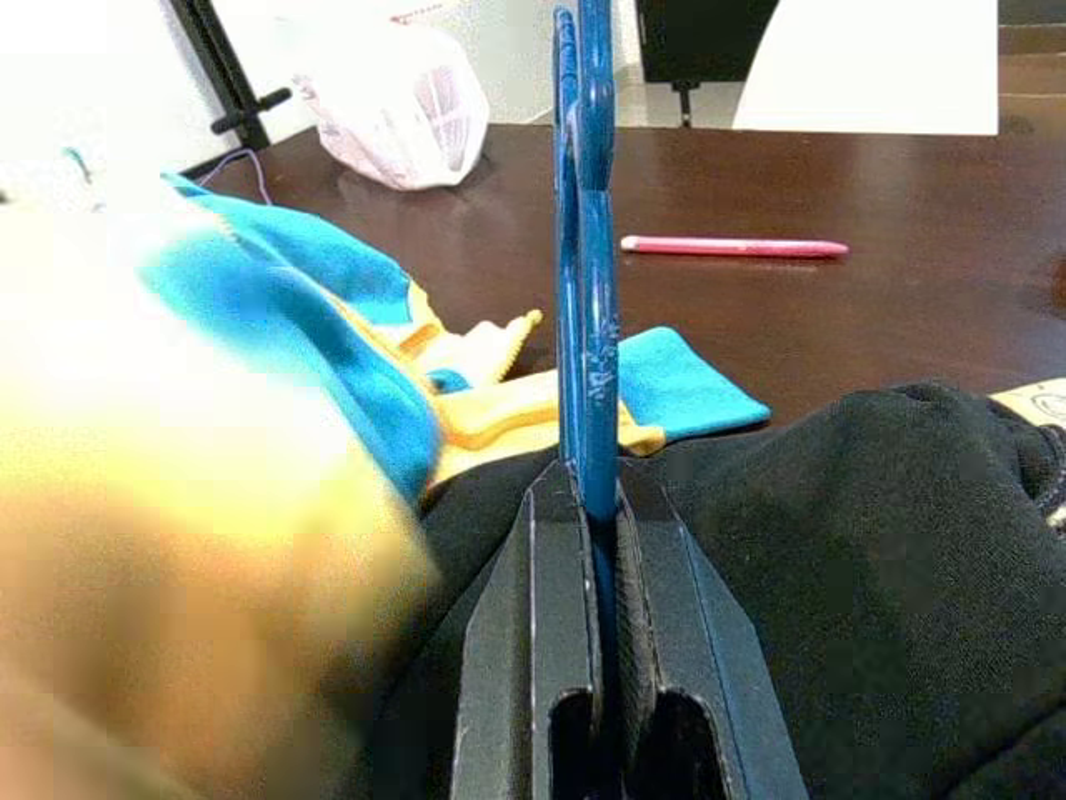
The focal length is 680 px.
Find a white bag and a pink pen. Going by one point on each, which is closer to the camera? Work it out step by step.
White bag: pixel (393, 95), depth ≈ 56.6 cm
Pink pen: pixel (678, 245), depth ≈ 43.6 cm
Compare the depths: 43.6 < 56.6
Closer to the camera: pink pen
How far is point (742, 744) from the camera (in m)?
0.060
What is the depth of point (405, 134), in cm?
58.1
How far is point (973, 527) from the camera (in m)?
0.134
